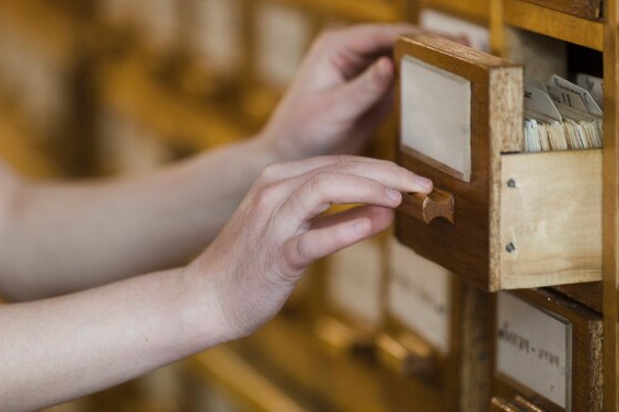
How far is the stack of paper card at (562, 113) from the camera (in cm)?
116.6
